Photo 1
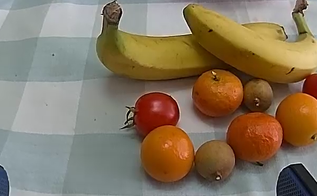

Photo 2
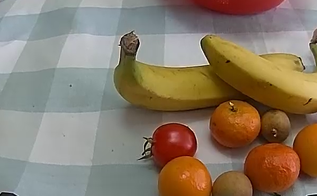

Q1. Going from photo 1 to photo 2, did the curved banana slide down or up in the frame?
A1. down

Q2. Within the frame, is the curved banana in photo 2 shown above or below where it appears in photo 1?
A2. below

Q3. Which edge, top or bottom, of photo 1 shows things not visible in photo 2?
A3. bottom

